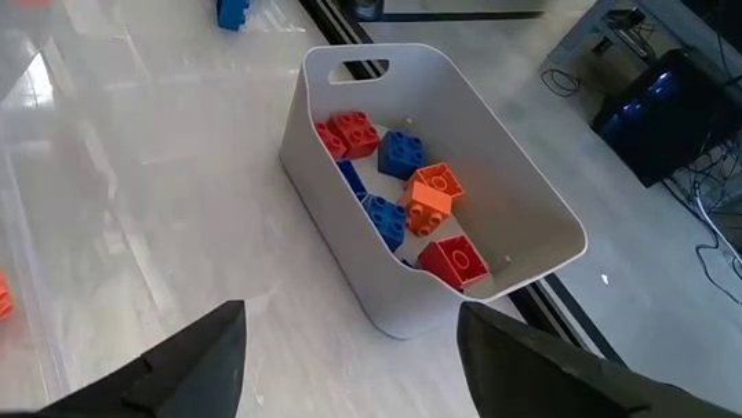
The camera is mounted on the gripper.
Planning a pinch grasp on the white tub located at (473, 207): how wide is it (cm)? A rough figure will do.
15
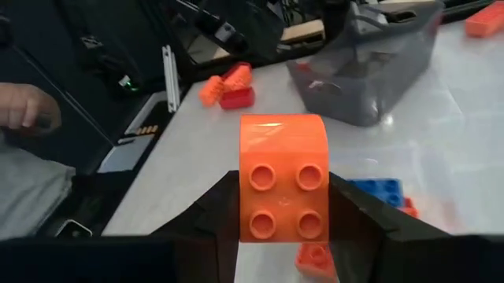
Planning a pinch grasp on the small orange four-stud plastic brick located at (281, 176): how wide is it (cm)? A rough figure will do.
3
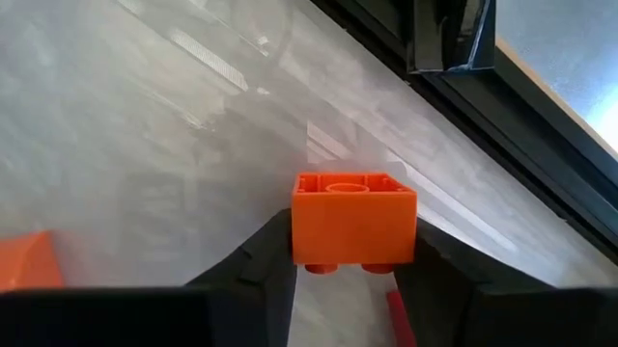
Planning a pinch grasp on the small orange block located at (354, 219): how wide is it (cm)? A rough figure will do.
3
